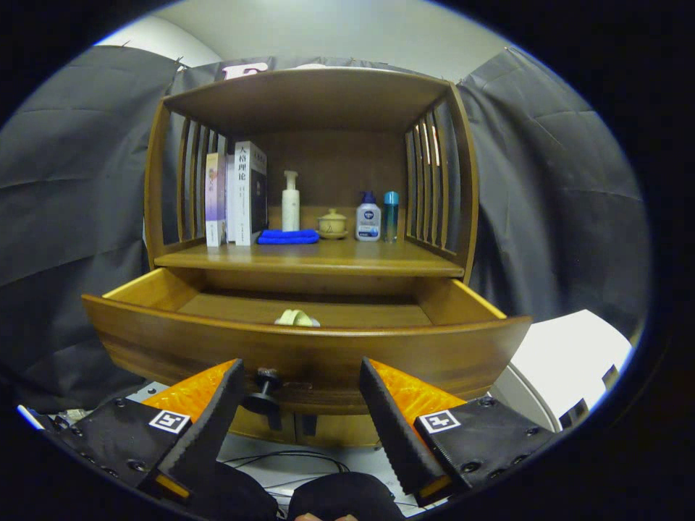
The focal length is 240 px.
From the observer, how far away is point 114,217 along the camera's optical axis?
57.1cm

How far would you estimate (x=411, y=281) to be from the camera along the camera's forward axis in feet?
1.615

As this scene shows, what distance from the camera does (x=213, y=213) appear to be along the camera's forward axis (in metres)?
0.440

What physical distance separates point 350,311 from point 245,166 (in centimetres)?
40.2

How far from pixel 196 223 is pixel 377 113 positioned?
53.4 centimetres

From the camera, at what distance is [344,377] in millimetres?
166

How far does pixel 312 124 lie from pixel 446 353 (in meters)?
0.661

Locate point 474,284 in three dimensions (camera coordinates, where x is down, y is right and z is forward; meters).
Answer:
(0.127, 0.638, 1.054)

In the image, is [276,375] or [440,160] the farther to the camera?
[440,160]

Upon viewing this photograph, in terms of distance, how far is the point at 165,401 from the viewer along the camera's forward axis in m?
0.064

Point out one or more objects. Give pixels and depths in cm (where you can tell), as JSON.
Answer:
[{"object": "white pump bottle", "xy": [290, 201], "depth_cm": 54.7}, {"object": "small lidded cup", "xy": [332, 223], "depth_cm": 57.4}, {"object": "dark knob", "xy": [266, 387]}, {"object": "blue cloth", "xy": [287, 234], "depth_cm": 51.4}, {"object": "countertop", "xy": [345, 257], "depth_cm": 39.3}]

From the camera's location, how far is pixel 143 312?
14.9 cm

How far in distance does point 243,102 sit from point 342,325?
21.70 inches

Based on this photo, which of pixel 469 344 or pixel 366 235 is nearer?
pixel 469 344

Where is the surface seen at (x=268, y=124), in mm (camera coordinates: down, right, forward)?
(-431, -195, 522)

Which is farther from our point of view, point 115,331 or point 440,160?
point 440,160

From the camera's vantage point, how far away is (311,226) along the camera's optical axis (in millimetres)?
664

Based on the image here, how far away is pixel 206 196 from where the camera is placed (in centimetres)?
42.7
